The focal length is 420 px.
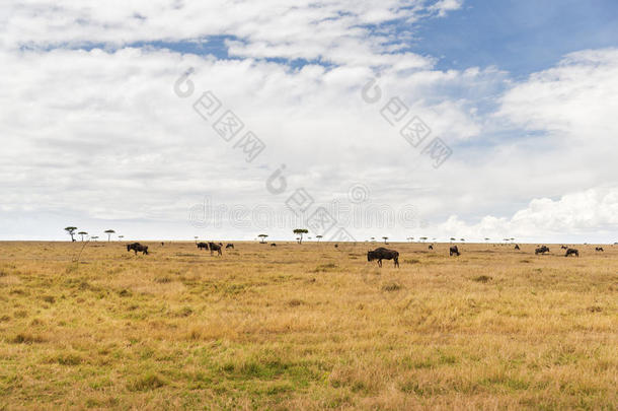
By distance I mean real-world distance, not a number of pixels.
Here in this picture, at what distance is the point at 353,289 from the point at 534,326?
32.1ft

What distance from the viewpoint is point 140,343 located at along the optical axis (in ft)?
37.5

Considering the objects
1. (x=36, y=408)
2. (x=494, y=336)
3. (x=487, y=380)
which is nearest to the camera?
(x=36, y=408)

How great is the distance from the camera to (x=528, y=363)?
9.34 metres

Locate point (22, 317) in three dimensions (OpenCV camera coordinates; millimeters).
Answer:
(-10321, 4019, 15172)

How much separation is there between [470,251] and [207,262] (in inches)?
2199

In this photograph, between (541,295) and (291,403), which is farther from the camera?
(541,295)

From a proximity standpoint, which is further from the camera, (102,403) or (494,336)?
(494,336)

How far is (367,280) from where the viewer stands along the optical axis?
2591 centimetres

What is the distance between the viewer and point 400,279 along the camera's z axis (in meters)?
26.0

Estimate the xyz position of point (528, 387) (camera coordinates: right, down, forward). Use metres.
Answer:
(4.17, 3.45, 8.00)

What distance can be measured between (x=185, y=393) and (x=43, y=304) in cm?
1281

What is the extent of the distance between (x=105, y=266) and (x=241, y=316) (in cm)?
2337

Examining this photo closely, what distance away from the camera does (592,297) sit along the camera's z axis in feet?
64.0

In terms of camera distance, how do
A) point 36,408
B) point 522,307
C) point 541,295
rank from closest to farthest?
point 36,408 < point 522,307 < point 541,295

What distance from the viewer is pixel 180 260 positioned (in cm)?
4497

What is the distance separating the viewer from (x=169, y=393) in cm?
788

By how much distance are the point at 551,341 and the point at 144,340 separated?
1130 cm

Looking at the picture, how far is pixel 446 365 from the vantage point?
30.2 feet

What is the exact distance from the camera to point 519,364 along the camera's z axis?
9352mm

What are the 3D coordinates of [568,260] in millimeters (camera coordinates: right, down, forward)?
(30999, 6526, 50188)

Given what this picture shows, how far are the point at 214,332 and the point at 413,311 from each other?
7.65m
